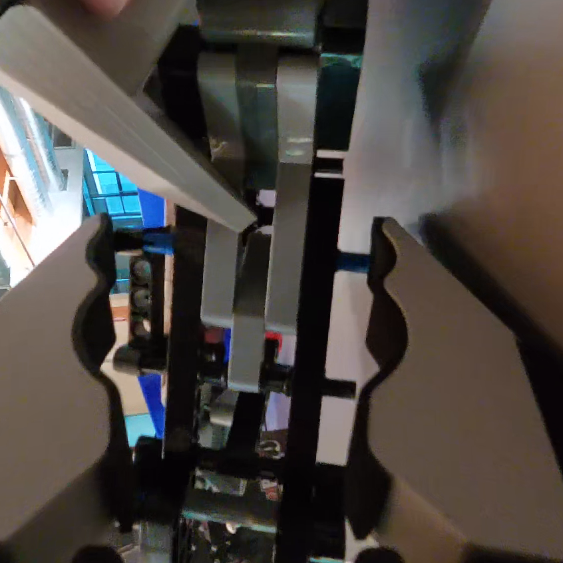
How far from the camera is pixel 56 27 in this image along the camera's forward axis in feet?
0.286

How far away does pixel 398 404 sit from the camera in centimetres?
8.2

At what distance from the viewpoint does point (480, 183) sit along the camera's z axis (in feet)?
0.352

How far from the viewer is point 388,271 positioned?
0.389ft

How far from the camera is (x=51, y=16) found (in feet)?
0.285
